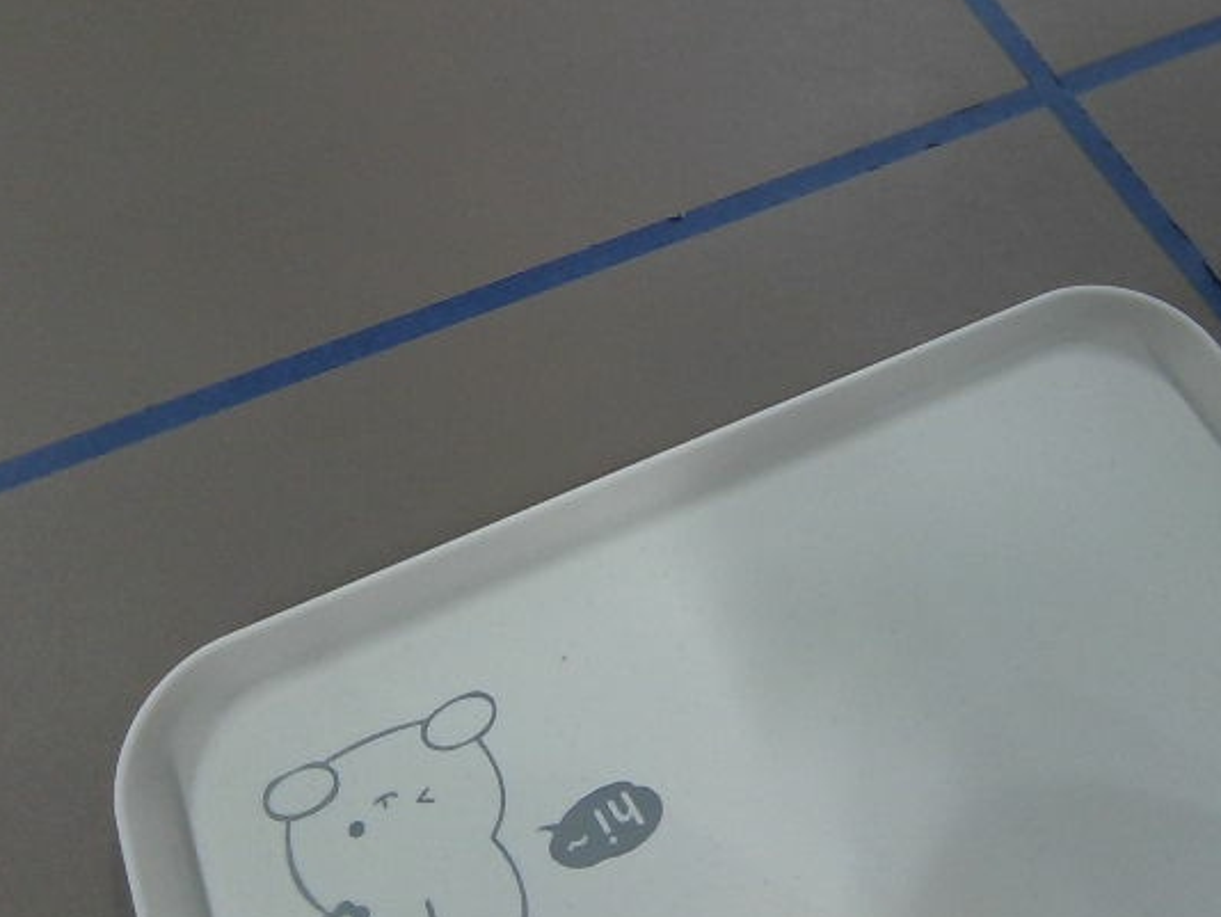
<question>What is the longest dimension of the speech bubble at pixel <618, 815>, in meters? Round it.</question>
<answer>0.03 meters</answer>
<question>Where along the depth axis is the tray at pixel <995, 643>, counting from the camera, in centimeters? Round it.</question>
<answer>27 centimeters</answer>
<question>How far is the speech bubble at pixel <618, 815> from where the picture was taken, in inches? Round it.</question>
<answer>10 inches</answer>
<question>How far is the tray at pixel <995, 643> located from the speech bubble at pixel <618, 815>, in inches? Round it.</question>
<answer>4 inches</answer>
